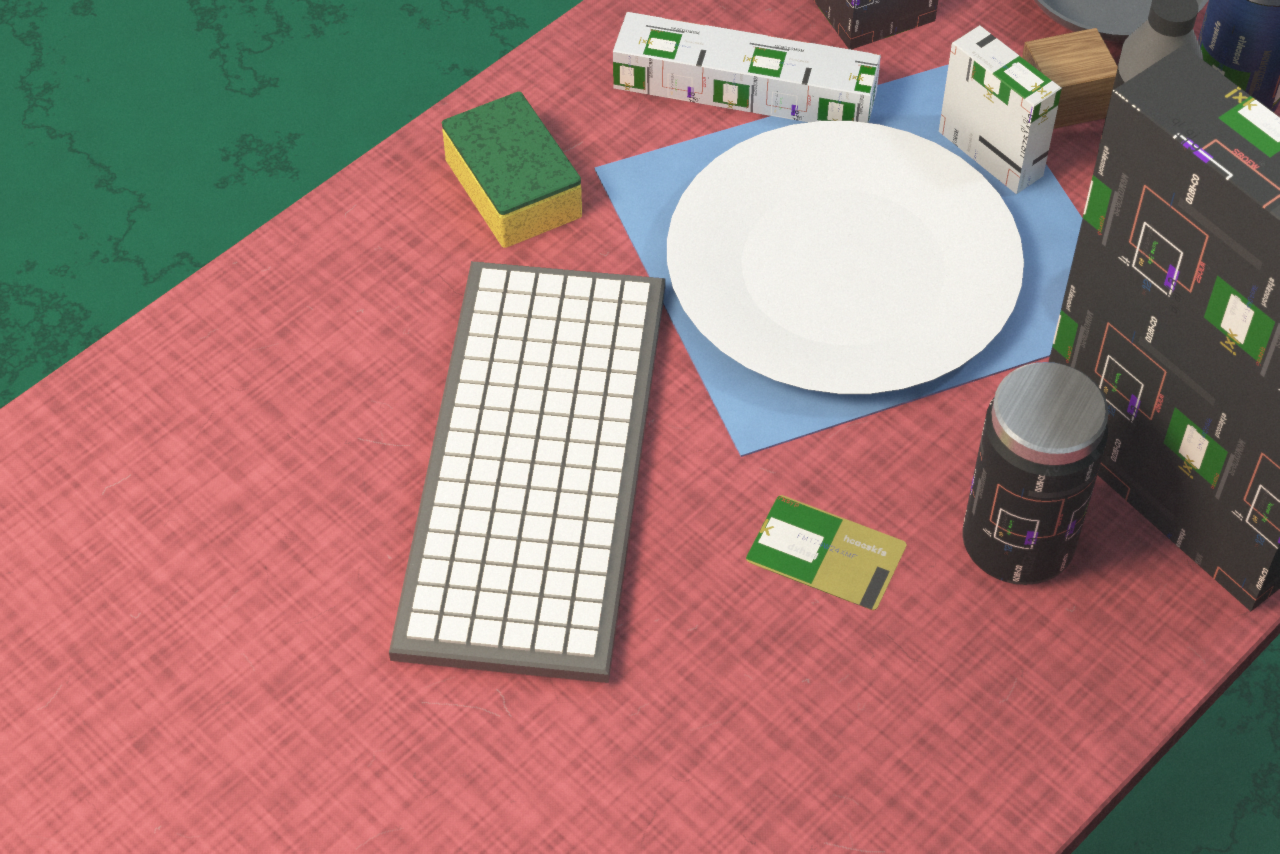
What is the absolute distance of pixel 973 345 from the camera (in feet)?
4.714

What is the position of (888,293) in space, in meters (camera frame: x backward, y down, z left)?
(-1.480, -0.088, -0.164)

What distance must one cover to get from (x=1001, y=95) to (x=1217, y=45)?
164mm

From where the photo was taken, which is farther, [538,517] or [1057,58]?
[1057,58]

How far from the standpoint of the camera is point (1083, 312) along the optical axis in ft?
4.323

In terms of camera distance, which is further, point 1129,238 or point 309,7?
point 309,7

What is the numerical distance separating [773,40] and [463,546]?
45.5 centimetres

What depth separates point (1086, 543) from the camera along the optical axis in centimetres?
137.2

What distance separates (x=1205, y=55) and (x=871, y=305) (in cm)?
30.4

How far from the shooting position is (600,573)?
52.77 inches

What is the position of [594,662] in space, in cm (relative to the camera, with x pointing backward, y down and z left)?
(-130.6, 13.8, 2.7)

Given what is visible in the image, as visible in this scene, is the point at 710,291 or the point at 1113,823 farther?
the point at 1113,823

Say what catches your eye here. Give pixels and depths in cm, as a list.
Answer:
- box (999,109): 149.7 cm
- plate (845,257): 149.8 cm

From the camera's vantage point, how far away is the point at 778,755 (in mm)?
1288

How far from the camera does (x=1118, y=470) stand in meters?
1.378

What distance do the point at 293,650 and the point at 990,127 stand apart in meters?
0.587

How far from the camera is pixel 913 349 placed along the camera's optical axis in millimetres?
1444

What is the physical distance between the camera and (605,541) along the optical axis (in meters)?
1.351
